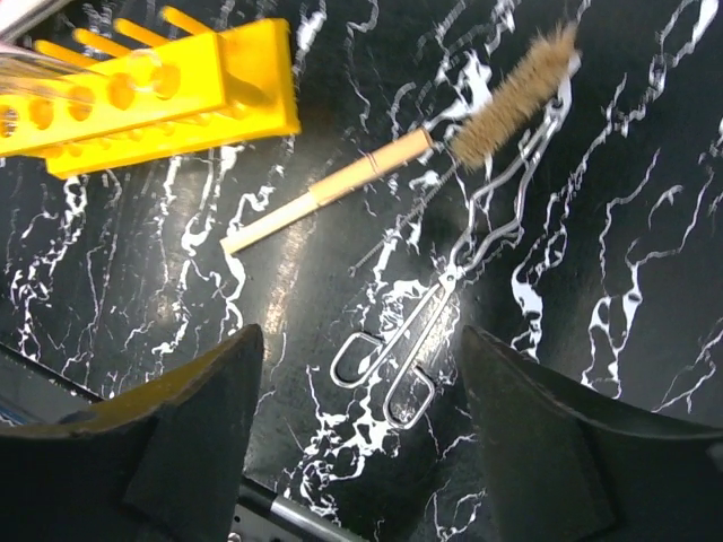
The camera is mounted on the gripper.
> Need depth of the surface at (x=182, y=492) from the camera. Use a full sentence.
In camera coordinates, the surface at (x=182, y=492) has a depth of 81 mm.
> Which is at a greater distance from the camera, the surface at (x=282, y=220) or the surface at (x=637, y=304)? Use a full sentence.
When the surface at (x=282, y=220) and the surface at (x=637, y=304) are compared by camera distance, the farther is the surface at (x=282, y=220).
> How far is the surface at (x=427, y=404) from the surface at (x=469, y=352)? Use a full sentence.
From the surface at (x=427, y=404) to the surface at (x=469, y=352) it is 203 mm.
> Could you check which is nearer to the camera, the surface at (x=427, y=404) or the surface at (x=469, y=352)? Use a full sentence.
Of the surface at (x=427, y=404) and the surface at (x=469, y=352), the one in front from the camera's view is the surface at (x=469, y=352).
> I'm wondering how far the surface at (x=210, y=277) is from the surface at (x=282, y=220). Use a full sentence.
The surface at (x=210, y=277) lies at a distance from the surface at (x=282, y=220) of about 85 mm.
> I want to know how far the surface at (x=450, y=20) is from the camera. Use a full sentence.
The distance between the lens and the surface at (x=450, y=20) is 286 mm.
